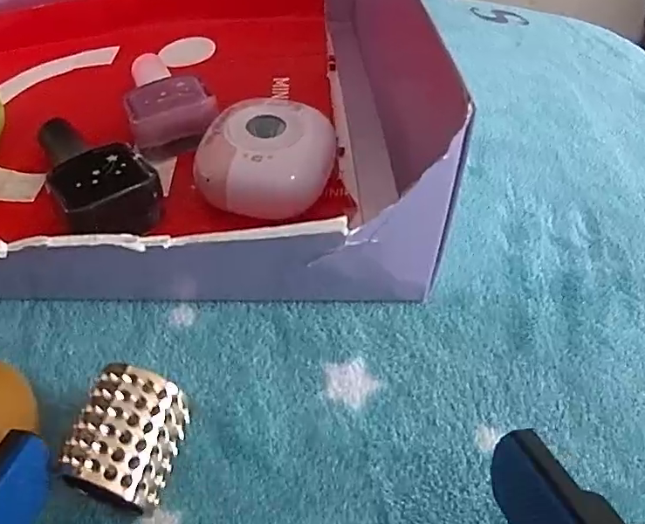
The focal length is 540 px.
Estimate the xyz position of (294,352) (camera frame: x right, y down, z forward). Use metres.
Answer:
(-0.008, 0.025, 0.146)

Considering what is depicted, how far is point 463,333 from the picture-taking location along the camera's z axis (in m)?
0.15

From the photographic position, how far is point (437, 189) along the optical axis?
125 millimetres

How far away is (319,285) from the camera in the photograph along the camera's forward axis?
14.7 cm

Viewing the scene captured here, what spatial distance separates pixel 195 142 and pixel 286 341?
3.82 inches

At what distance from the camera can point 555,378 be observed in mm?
142

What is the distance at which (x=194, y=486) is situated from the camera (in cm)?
11.7

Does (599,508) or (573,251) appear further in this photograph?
(573,251)

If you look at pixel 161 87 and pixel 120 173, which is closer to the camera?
pixel 120 173

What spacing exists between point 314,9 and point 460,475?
255 mm

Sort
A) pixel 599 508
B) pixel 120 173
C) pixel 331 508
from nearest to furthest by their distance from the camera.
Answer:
pixel 599 508
pixel 331 508
pixel 120 173

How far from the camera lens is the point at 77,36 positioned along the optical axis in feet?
0.91

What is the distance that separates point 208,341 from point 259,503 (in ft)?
0.16

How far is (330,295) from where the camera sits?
0.504 ft

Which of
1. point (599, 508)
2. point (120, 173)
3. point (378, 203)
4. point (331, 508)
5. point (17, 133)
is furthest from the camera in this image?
point (17, 133)

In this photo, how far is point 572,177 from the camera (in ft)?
0.68

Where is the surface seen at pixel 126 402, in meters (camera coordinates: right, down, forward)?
(-0.043, 0.031, 0.109)

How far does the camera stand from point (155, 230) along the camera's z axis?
6.77 inches

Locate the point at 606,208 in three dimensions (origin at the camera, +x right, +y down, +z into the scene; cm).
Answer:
(11.6, -2.2, 19.6)

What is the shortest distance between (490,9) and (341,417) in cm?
33.3

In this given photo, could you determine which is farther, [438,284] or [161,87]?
[161,87]

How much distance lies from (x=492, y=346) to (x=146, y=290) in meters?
0.10

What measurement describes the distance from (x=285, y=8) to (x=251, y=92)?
82 millimetres
